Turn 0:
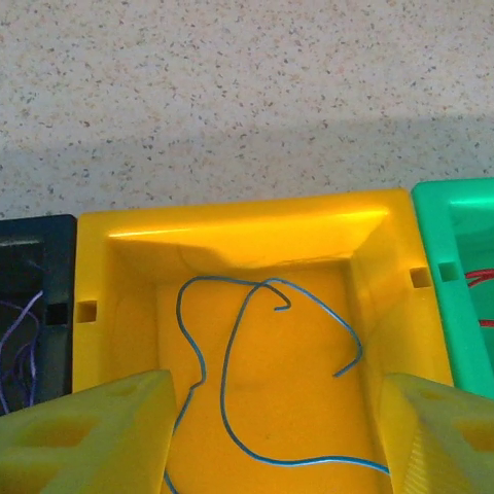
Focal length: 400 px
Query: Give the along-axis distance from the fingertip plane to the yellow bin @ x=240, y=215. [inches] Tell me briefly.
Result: Roughly 2.5 inches.
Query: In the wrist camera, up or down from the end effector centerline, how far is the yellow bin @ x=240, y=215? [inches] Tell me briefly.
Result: Roughly 0.7 inches up.
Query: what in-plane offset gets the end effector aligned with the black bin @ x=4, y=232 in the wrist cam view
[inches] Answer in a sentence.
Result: Adjust 3.6 inches left and 0.6 inches up.
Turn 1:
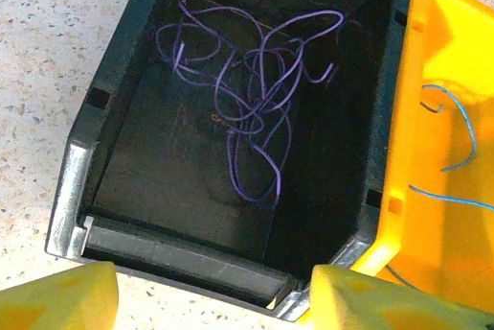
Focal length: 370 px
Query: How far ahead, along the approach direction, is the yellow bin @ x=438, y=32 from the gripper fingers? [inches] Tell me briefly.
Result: Around 5.8 inches forward.
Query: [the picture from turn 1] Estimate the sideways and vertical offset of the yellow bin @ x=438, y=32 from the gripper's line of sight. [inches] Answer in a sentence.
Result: It needs 4.9 inches right and 1.4 inches up.
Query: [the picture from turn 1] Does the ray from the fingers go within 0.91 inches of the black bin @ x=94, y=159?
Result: no
